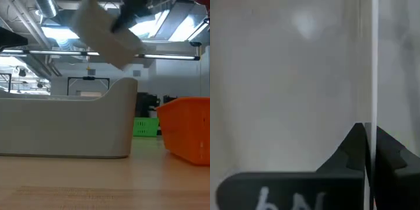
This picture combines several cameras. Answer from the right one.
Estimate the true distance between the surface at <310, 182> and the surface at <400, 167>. I get 3.8 cm.
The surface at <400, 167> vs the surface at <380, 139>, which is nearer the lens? The surface at <400, 167> is closest.
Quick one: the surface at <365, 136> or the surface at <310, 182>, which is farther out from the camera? The surface at <365, 136> lies farther out.
